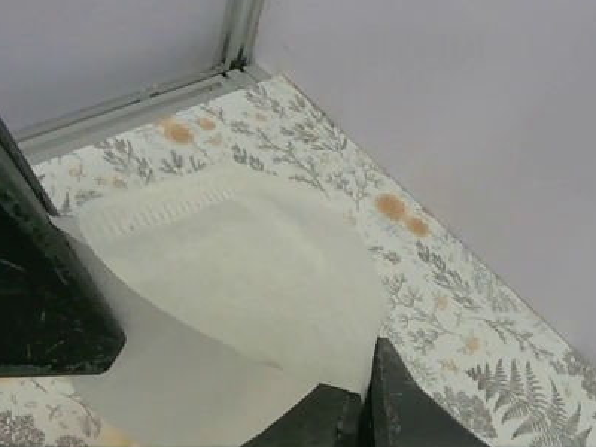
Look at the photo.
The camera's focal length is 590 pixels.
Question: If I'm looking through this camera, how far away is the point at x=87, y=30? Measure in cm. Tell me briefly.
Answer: The camera depth at the point at x=87, y=30 is 64.6 centimeters.

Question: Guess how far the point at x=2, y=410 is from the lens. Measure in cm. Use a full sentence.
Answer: From the viewpoint of this photo, the point at x=2, y=410 is 45.1 centimeters away.

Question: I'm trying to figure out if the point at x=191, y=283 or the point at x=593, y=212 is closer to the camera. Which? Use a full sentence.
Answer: When the point at x=191, y=283 and the point at x=593, y=212 are compared by distance to the camera, the closer is the point at x=191, y=283.

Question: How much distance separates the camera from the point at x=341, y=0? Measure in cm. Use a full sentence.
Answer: Measured from the camera, the point at x=341, y=0 is 67.8 centimeters away.

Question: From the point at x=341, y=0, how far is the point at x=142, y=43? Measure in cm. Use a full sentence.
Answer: The distance separating the point at x=341, y=0 and the point at x=142, y=43 is roughly 23.2 centimeters.

